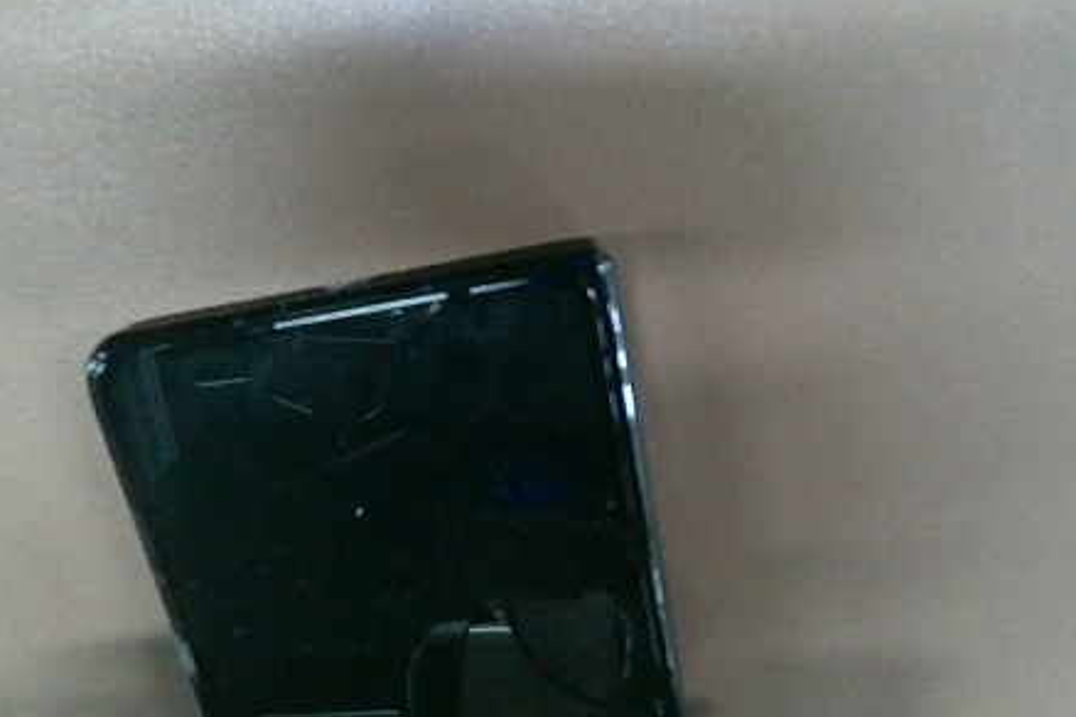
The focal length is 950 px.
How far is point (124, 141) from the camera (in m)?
0.12
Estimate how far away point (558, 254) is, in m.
0.12
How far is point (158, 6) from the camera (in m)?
0.12
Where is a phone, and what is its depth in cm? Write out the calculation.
Location: (386, 489)
Endpoints: (197, 695), (664, 612)
Size in the image = sqrt((664 - 197)^2 + (695 - 612)^2) = 474 px
True size: about 7.0 cm
Depth = focal length * true size / size in the image = 950 * 7.0 / 474 = 14.0 cm
